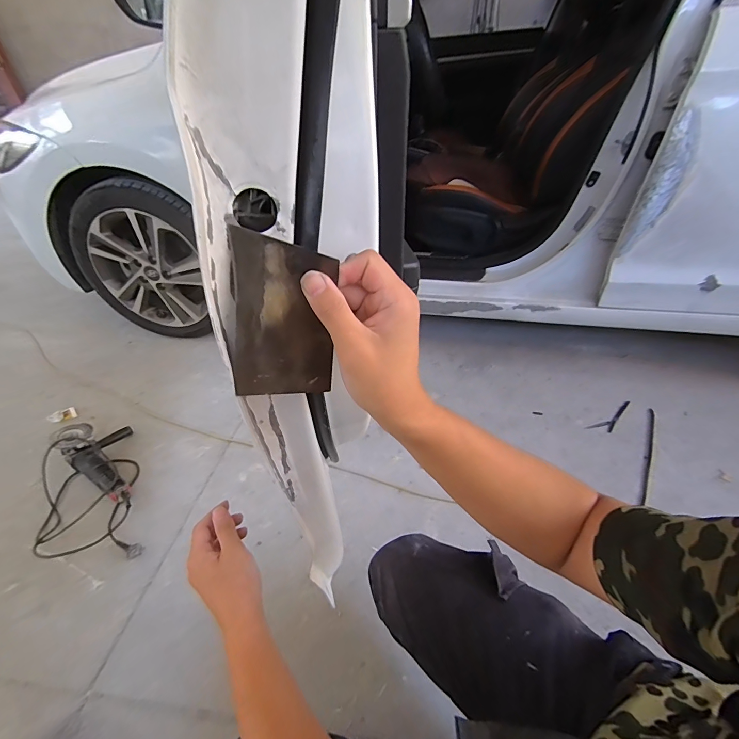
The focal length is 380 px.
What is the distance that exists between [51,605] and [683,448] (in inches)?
66.41

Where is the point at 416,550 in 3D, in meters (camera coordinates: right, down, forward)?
(0.082, 0.316, 0.657)

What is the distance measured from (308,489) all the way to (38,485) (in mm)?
988

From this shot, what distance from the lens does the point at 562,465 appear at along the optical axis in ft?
3.624

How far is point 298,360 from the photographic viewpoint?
0.292 metres

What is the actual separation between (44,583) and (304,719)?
829mm

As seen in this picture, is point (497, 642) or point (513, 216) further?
point (513, 216)

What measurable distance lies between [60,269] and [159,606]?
129.1 cm

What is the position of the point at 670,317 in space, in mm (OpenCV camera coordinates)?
(996, -174, 1245)

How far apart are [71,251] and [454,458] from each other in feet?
5.206

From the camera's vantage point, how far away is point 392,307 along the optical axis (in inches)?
10.28

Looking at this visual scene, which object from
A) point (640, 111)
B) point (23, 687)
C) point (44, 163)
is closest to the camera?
point (23, 687)

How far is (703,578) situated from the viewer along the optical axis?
9.27 inches

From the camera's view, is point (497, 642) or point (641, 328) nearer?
point (497, 642)

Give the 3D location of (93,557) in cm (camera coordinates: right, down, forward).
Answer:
(-64.2, 43.7, 87.5)

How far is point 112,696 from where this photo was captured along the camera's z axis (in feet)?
2.264

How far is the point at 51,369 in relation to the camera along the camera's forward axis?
1.370 m

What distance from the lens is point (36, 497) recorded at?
96.3 cm

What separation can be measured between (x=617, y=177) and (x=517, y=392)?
68.5 centimetres

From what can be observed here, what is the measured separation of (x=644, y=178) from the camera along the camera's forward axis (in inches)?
37.58

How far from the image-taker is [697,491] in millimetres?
1022

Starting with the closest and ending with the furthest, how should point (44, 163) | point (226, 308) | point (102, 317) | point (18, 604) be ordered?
point (226, 308) → point (18, 604) → point (44, 163) → point (102, 317)

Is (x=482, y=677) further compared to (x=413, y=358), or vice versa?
(x=482, y=677)
